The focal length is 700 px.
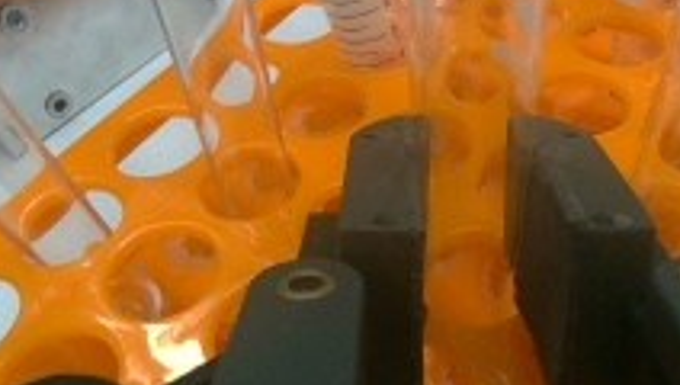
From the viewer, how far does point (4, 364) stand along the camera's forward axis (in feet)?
0.355

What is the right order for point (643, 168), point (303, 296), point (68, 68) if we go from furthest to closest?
1. point (68, 68)
2. point (643, 168)
3. point (303, 296)

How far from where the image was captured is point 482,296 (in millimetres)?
91

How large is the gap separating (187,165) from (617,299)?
0.278 ft

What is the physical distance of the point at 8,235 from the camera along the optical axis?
0.398 feet

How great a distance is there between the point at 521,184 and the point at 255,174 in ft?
0.191

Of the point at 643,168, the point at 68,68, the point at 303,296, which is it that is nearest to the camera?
the point at 303,296

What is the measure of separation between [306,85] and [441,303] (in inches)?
2.71

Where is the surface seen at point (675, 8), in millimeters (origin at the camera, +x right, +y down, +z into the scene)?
(74, -41, 146)

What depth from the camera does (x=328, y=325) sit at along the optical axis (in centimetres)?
6.7

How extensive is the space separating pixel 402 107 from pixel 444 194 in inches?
2.15

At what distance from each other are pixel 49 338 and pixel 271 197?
1.60 inches

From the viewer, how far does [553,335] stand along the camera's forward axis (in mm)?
78

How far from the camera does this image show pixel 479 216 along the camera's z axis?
0.085m

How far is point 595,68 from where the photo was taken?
13.5 cm

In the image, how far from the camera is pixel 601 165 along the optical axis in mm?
83

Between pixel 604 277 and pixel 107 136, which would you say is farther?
pixel 107 136

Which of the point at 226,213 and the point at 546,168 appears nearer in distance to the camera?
the point at 546,168

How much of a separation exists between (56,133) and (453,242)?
171 mm

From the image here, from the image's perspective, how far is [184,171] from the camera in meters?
0.131

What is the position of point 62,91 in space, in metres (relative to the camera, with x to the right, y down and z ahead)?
(-0.083, -0.031, 0.220)

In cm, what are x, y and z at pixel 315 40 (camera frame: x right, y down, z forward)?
(-0.5, -3.3, 15.3)
